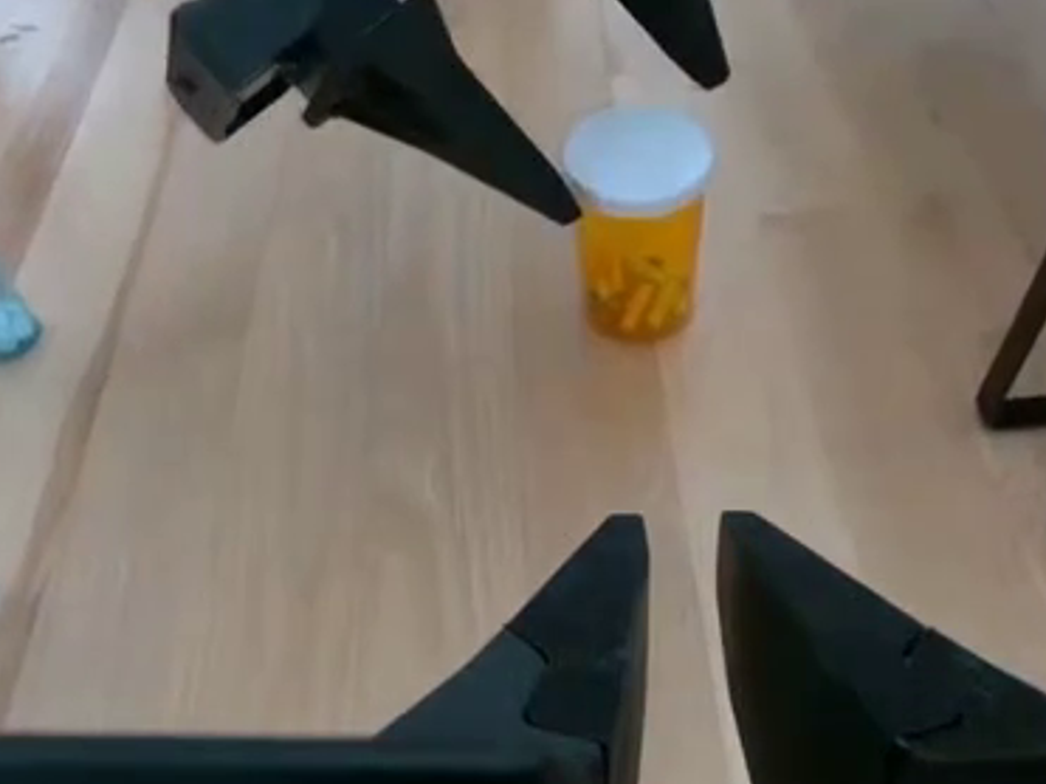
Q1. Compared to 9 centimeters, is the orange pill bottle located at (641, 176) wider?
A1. no

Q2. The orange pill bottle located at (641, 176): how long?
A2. 7.4 centimeters

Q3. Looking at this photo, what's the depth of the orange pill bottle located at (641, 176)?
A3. 26.5 centimeters

